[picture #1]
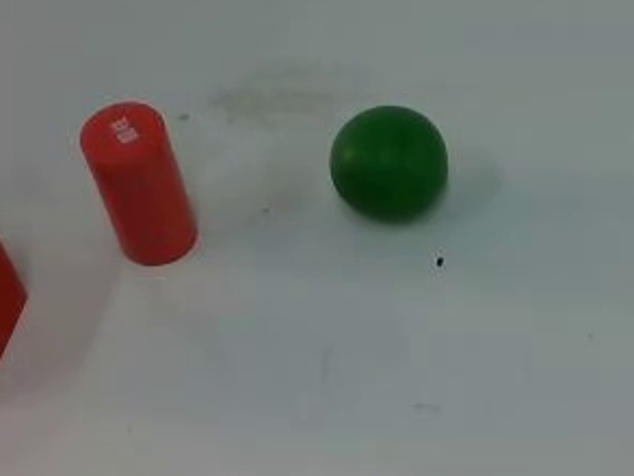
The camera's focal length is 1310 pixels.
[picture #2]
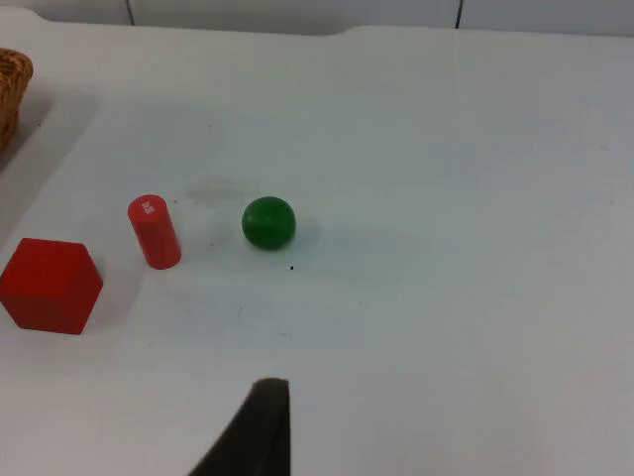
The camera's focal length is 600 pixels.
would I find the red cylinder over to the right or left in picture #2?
left
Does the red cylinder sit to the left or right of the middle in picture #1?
left
